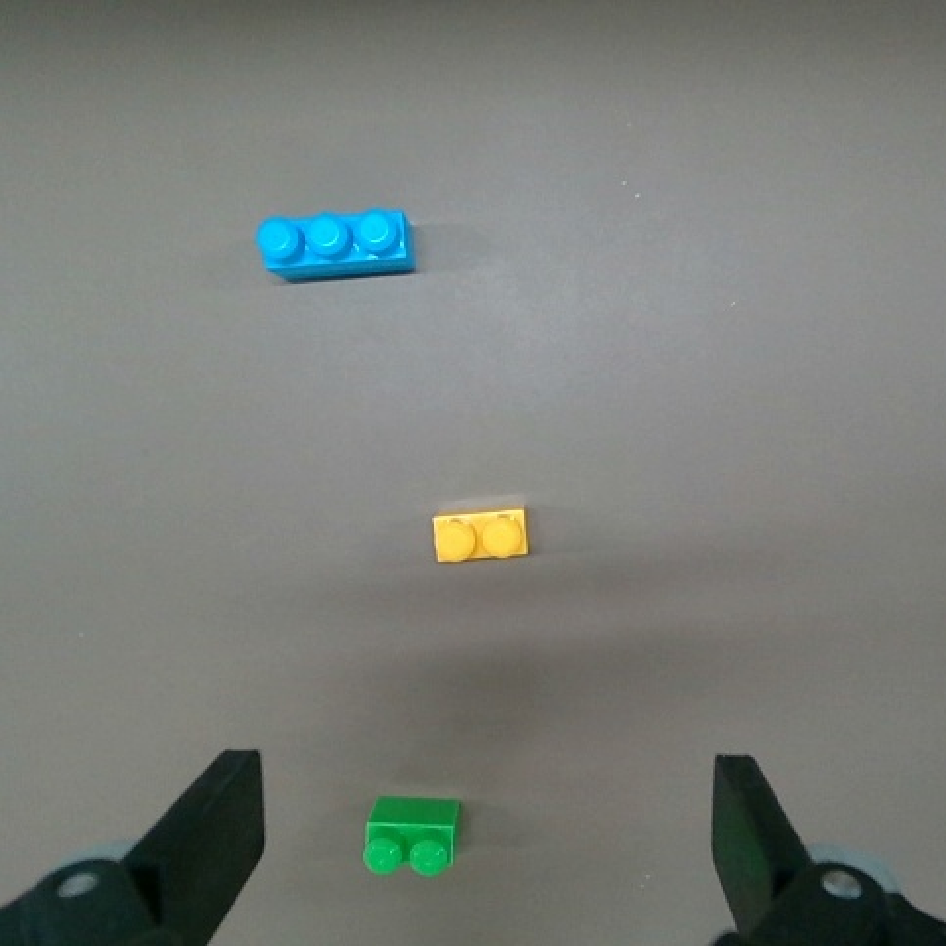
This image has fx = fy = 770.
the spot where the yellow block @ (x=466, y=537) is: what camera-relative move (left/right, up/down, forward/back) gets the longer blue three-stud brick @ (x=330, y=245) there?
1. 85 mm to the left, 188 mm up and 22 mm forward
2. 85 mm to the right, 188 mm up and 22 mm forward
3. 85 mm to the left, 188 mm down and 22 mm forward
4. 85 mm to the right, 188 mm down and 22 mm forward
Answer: 4
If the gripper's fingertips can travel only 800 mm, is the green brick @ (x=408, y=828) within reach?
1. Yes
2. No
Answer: 1
